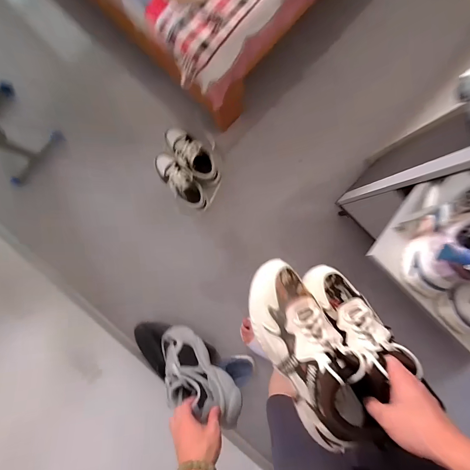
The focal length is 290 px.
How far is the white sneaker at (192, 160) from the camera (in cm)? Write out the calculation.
Edges: (169, 129), (217, 182)
Real size parallel to the image plane: about 27.3 cm
Size in the image = sqrt((217 - 169)^2 + (182 - 129)^2) = 72 px
Depth = focal length * real size / size in the image = 290 * 27.3 / 72 = 110.0 cm
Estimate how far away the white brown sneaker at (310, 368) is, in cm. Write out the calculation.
Edges: (262, 264), (370, 441)
Real size parallel to the image plane: about 30.2 cm
Size in the image = sqrt((370 - 262)^2 + (441 - 264)^2) = 207 px
Depth = focal length * real size / size in the image = 290 * 30.2 / 207 = 42.3 cm
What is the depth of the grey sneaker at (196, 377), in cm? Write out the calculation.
Edges: (162, 335), (234, 427)
Real size parallel to the image plane: about 26.8 cm
Size in the image = sqrt((234 - 162)^2 + (427 - 335)^2) = 117 px
Depth = focal length * real size / size in the image = 290 * 26.8 / 117 = 66.4 cm
